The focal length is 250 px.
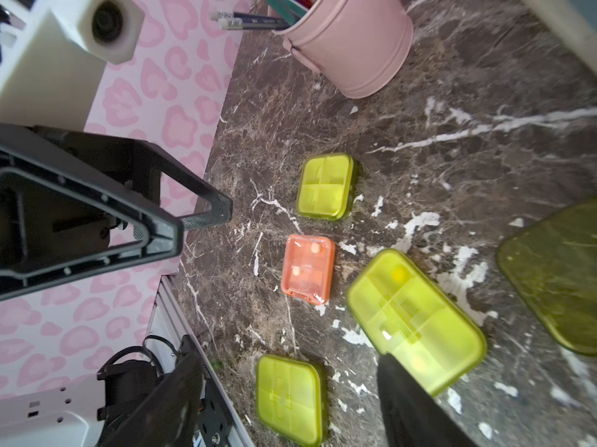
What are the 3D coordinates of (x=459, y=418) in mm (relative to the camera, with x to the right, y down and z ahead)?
(117, 132, 187)

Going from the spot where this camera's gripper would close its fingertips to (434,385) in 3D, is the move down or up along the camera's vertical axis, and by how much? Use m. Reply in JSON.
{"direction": "down", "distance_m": 0.057}

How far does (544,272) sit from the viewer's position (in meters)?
0.168

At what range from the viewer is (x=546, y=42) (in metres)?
0.188

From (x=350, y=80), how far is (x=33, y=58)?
249 millimetres

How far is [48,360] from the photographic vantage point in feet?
1.751

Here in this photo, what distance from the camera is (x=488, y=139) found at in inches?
7.95

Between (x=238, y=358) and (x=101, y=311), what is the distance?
0.437 meters

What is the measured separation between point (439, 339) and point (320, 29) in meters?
0.249

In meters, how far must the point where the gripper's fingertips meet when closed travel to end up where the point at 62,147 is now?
0.143

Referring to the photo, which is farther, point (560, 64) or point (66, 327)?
point (66, 327)

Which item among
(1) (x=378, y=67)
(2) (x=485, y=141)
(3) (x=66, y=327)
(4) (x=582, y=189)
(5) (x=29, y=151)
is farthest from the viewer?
(3) (x=66, y=327)

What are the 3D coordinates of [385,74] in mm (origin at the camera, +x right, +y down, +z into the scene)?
(89, -144, 264)

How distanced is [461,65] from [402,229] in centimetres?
14.2

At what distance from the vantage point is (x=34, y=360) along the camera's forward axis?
1.700 feet

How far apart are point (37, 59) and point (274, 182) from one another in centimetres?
28.4

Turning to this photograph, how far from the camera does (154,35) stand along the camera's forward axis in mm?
500

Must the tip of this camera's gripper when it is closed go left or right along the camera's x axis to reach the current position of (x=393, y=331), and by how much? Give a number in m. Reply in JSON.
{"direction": "right", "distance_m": 0.080}

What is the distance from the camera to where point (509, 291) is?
0.179 m

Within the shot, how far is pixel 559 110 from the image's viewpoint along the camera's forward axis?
0.582ft

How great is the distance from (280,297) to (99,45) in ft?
0.935

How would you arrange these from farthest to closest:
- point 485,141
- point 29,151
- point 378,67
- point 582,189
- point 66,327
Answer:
1. point 66,327
2. point 378,67
3. point 485,141
4. point 582,189
5. point 29,151

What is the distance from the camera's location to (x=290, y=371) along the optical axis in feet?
0.901

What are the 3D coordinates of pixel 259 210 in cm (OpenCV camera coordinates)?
(-6.3, -1.9, 39.6)

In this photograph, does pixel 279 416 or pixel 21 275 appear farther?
pixel 279 416

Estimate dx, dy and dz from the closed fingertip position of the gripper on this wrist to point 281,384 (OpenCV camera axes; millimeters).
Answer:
(-15, 117, 183)

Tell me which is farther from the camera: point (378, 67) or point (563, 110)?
point (378, 67)
